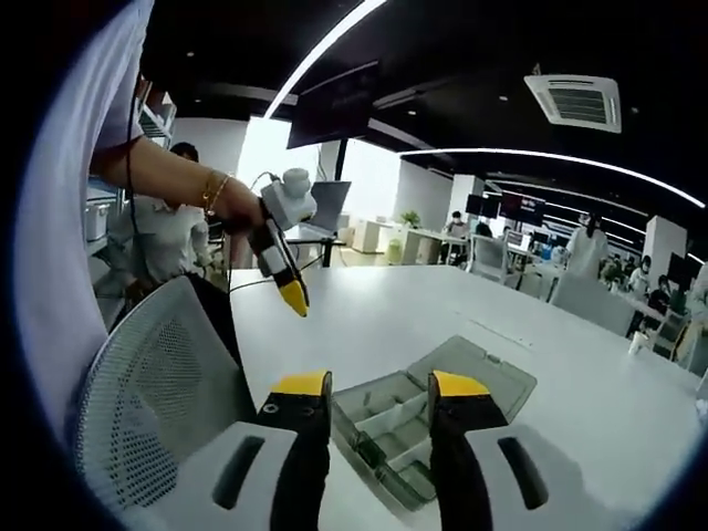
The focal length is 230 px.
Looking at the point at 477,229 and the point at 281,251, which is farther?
the point at 477,229

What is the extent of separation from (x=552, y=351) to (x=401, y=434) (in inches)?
19.98

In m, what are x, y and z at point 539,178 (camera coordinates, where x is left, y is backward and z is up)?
(-3.823, -4.010, 2.079)

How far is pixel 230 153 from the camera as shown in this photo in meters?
3.19

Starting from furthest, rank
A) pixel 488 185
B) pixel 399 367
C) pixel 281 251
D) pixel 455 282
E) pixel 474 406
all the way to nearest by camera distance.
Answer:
pixel 488 185 → pixel 455 282 → pixel 399 367 → pixel 281 251 → pixel 474 406

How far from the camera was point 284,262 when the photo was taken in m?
0.28

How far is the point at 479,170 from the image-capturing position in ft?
16.28

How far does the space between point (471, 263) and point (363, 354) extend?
2291 mm

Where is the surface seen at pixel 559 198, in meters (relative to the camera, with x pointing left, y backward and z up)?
(-4.647, -4.192, 1.765)

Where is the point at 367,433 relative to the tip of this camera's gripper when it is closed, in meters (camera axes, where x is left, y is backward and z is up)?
(0.016, -0.078, -0.121)

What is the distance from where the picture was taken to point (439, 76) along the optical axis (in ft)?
6.41

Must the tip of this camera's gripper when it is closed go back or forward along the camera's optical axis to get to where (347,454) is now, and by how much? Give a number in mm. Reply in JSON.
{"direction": "forward", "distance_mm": 67}

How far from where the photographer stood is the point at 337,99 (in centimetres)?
79.1

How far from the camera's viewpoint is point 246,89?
2.23m

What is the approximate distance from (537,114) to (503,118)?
608 millimetres

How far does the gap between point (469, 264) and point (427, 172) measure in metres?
3.99

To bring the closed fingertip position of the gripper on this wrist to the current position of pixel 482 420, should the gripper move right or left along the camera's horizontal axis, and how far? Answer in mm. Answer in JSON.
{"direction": "right", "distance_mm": 26}

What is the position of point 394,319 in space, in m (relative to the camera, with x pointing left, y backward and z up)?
(-0.056, -0.566, -0.122)

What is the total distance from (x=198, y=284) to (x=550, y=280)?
10.209 ft

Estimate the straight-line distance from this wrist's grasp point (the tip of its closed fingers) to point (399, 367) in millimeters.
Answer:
273

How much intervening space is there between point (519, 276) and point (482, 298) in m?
1.89

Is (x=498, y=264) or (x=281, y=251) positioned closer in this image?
(x=281, y=251)

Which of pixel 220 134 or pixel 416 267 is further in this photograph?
pixel 220 134

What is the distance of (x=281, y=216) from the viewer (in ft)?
0.93

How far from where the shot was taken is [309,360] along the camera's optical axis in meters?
0.35

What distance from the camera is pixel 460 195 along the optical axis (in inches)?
212.34

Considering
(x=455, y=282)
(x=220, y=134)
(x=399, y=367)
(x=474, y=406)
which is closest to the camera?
(x=474, y=406)
